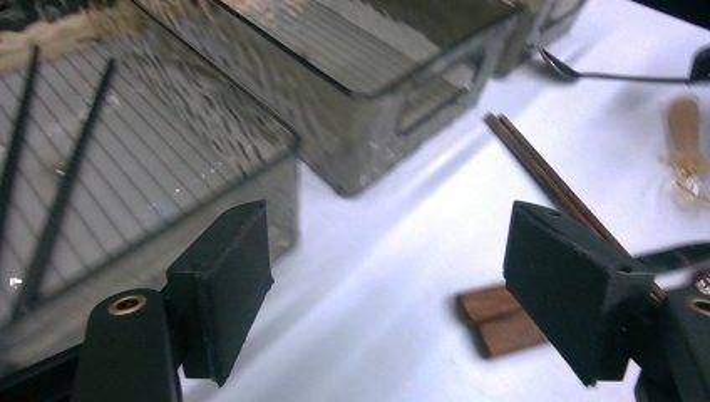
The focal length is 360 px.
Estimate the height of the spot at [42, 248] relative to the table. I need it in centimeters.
0.0
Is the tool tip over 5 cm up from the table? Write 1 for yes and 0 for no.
1.
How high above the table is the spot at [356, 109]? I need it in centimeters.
7.0
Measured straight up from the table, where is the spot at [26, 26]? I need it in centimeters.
2.1
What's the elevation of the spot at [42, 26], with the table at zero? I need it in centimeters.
1.9
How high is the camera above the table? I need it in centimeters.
18.1
